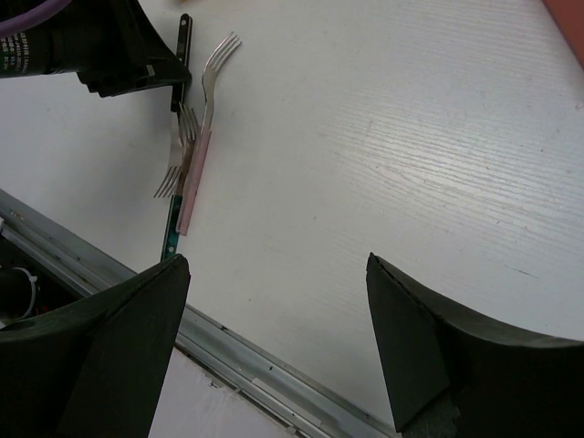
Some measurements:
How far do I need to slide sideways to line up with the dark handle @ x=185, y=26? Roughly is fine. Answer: 12 cm to the left
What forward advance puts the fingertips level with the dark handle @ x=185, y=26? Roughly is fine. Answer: 34 cm
